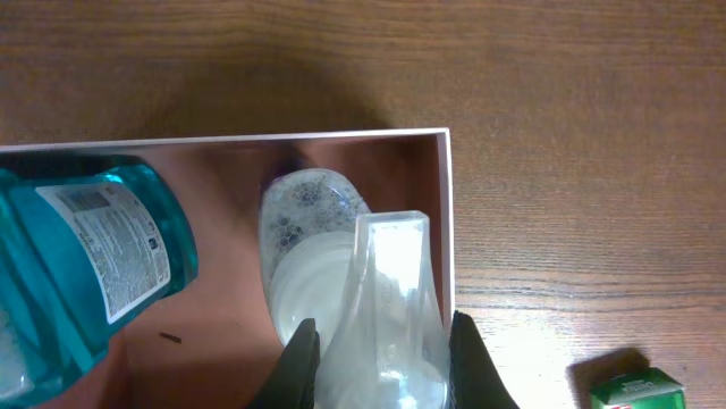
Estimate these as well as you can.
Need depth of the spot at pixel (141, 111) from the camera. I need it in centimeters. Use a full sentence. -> The spot at pixel (141, 111) has a depth from the camera of 22.6 centimeters.
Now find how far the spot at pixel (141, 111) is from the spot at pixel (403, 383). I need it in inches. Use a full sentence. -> A straight line from the spot at pixel (403, 383) to the spot at pixel (141, 111) would be 9.0 inches long.
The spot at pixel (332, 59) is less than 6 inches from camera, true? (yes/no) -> No.
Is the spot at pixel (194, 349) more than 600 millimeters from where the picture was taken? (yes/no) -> No.
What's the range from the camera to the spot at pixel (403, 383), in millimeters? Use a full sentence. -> In this image, the depth of the spot at pixel (403, 383) is roughly 72 millimeters.
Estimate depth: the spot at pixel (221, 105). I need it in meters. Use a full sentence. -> The range from the camera to the spot at pixel (221, 105) is 0.228 meters.
